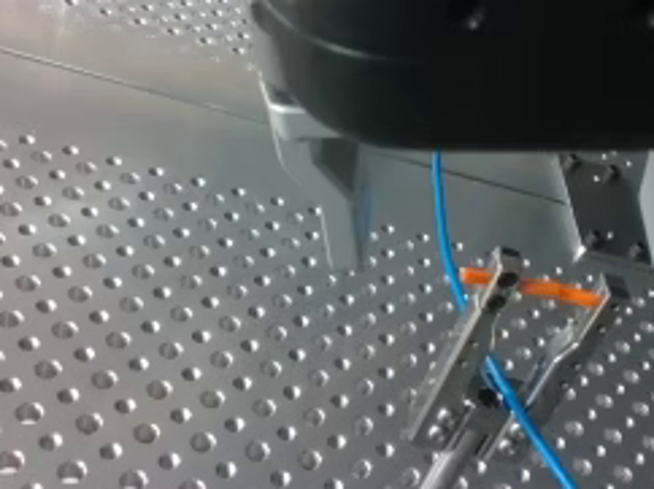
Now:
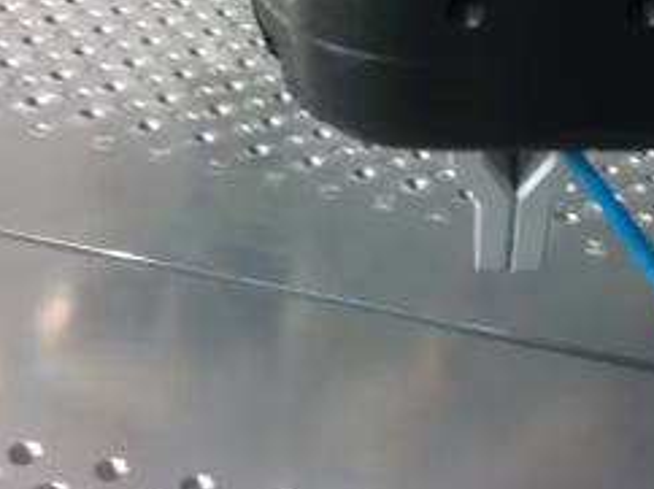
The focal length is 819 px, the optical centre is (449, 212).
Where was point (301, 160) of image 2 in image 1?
[133, 21]
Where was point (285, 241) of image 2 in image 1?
[121, 60]
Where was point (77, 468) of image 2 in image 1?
[9, 138]
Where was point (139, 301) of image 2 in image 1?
[36, 77]
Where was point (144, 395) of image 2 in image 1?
[42, 115]
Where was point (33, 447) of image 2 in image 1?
out of view
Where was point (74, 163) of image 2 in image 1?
out of view
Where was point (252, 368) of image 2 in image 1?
[101, 112]
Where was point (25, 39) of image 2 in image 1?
out of view
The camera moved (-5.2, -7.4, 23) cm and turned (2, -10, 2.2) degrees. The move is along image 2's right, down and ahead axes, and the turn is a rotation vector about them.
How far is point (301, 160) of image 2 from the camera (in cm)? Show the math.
Same point in image 1: (133, 21)
Lens distortion: small
Without the rotation = (133, 21) rotated by (-2, 10, -2.2) degrees = (284, 69)
Parallax in y = 69 − 160 = -91 px
Pixels from centre = 69 − 212 = -143 px
Depth = (focal length × move down − pixels from centre × move ahead) / parallax = (819 × (-7.4) − (-143) × 23) / (-91) = (-6060.6 − (-3289)) / (-91) = -2771.6 / (-91) = 30.5 cm
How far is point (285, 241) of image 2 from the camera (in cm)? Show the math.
Same point in image 1: (121, 60)
Lens distortion: small
Without the rotation = (121, 60) rotated by (-2, 10, -2.2) degrees = (274, 106)
Parallax in y = 106 − 241 = -135 px
Pixels from centre = 106 − 212 = -106 px
Depth = (focal length × move down − pixels from centre × move ahead) / parallax = (819 × (-7.4) − (-106) × 23) / (-135) = (-6060.6 − (-2438)) / (-135) = -3622.6 / (-135) = 26.8 cm
